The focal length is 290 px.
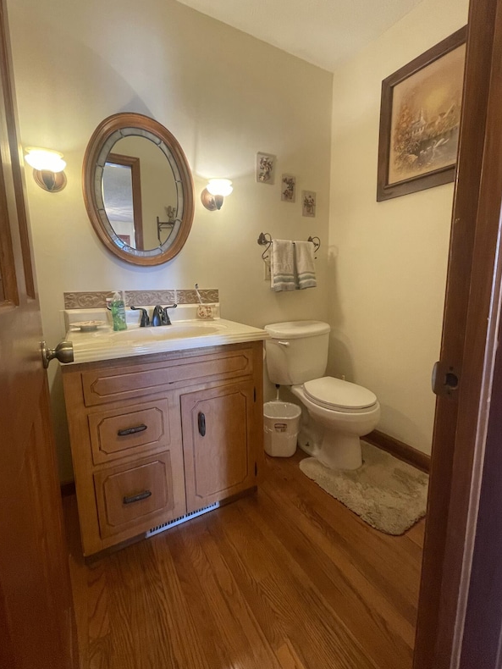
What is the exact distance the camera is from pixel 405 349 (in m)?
1.80

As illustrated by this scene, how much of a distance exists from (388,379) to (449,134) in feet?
4.53

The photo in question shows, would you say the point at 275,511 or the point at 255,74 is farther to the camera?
the point at 255,74

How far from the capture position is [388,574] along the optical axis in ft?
3.77

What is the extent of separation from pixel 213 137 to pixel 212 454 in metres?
1.71

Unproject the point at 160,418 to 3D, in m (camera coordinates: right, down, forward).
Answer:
(-0.37, 0.34, 1.19)

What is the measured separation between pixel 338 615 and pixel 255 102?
2.48 metres

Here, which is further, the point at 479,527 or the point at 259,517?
the point at 259,517

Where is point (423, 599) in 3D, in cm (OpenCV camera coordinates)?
(35, 53, 61)

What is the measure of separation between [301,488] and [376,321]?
1.13 m

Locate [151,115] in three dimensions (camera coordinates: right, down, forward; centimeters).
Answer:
(-52, -114, 148)

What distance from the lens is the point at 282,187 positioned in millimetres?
1933

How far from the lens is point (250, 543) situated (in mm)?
1274

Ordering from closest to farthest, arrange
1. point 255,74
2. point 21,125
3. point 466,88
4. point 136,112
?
point 466,88, point 21,125, point 136,112, point 255,74

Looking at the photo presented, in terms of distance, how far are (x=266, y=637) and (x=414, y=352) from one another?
1.49 meters

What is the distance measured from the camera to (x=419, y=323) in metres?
1.71

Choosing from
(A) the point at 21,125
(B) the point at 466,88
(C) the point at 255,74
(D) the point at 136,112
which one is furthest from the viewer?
(C) the point at 255,74

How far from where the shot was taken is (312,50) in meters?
1.79

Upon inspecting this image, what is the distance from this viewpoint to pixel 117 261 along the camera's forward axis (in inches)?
58.5

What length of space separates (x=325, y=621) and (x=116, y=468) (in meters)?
0.89

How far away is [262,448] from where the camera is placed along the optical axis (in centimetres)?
148

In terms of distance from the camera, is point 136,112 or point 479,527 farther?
point 136,112

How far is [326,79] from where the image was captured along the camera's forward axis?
6.49ft
